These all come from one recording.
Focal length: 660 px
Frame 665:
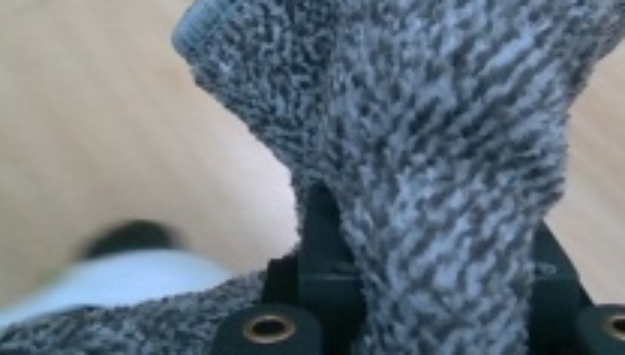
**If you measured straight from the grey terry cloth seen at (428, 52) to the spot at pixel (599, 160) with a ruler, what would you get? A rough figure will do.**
I'd say 250 millimeters.

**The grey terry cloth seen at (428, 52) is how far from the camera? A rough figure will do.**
Its depth is about 75 millimeters.

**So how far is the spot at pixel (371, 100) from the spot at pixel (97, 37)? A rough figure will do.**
Estimated: 316 millimeters.

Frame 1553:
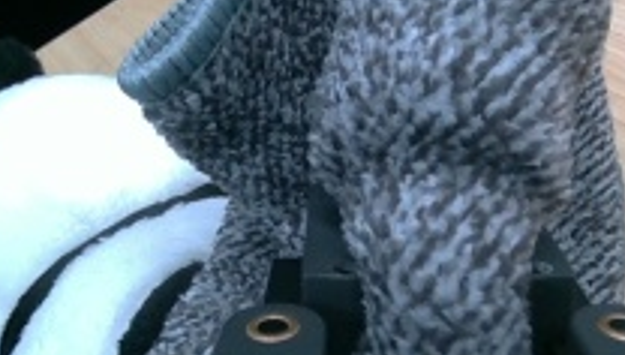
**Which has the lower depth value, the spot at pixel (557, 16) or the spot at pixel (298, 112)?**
The spot at pixel (557, 16), it seems.

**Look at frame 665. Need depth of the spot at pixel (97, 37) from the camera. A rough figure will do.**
That's 363 millimeters.

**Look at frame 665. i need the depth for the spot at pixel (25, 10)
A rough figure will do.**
377 millimeters.

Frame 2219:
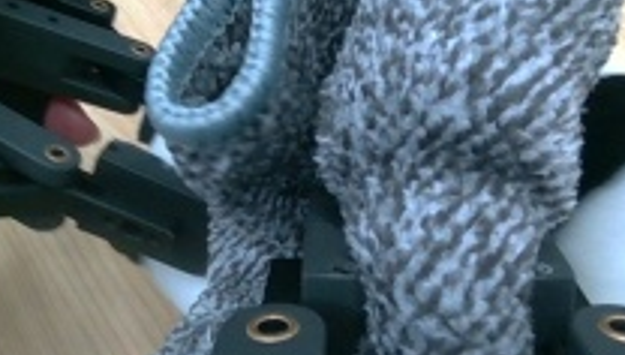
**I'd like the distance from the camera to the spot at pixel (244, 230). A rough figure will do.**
Approximately 102 millimeters.

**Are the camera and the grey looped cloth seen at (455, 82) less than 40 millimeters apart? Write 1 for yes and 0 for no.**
0

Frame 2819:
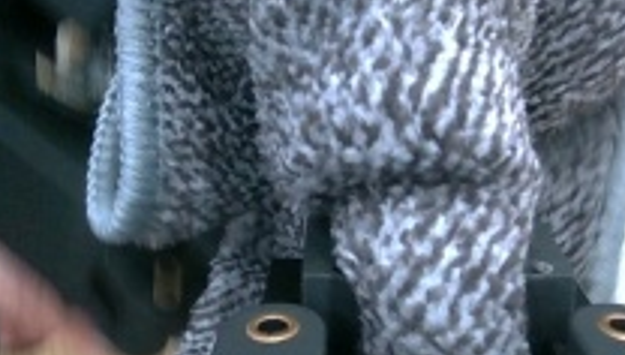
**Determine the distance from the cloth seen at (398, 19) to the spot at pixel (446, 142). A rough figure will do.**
Around 14 millimeters.

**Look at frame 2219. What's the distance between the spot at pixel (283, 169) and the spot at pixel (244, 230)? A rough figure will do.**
I get 12 millimeters.

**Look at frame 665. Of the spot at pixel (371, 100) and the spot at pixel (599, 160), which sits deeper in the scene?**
My answer is the spot at pixel (599, 160).

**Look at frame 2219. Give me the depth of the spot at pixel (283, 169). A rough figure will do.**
About 98 millimeters from the camera.

